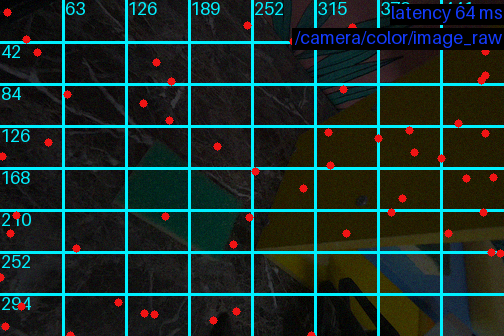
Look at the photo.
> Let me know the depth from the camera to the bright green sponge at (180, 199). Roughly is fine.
Maybe 24 centimeters.
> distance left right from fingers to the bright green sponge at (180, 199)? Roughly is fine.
7 centimeters left or so.
